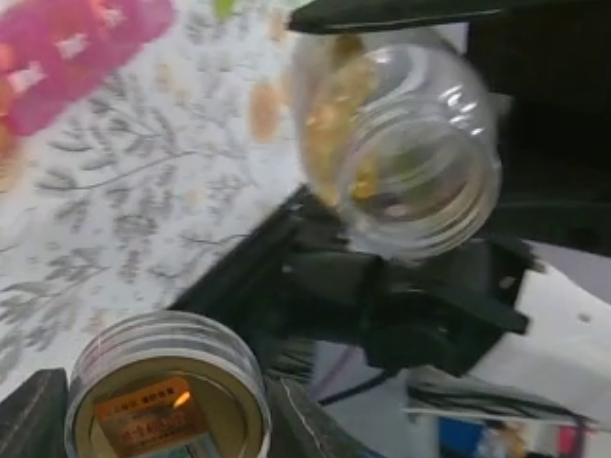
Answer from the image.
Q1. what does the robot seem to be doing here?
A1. handling clear plastic containers

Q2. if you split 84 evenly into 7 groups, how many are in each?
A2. there are 12 in each group.

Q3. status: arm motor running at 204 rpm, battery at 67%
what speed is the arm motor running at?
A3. 204 rpm

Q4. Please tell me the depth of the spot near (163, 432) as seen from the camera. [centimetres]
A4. About 13.5 centimeters.

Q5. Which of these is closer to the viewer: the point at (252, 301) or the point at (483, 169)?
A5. The point at (483, 169) is closest.

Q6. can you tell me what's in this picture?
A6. a clear jar with some yellowish stuff in it is up by the black gripper parts, with another clear round container holding an orange packet below, over a white surface with a grey leafy pattern.

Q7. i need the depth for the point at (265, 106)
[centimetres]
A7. I'd say 47.7 centimeters.

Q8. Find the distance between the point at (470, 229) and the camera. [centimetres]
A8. Around 18.6 centimeters.

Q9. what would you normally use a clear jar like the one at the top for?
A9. storing food or small items

